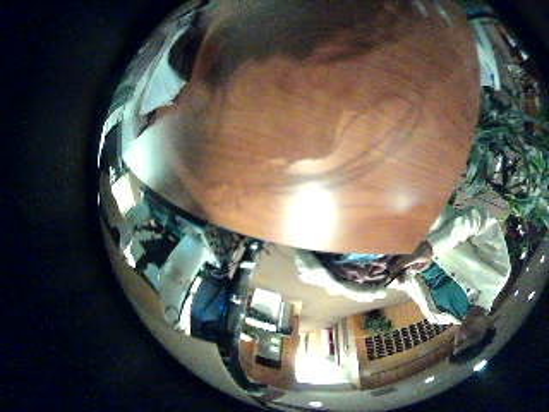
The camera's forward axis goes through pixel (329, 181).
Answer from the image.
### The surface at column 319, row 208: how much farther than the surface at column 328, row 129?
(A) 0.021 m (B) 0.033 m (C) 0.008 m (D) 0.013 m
B

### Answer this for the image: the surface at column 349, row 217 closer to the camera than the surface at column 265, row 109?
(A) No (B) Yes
A

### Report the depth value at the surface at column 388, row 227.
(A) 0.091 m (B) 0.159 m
B

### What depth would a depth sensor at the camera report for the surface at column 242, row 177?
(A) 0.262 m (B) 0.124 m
B

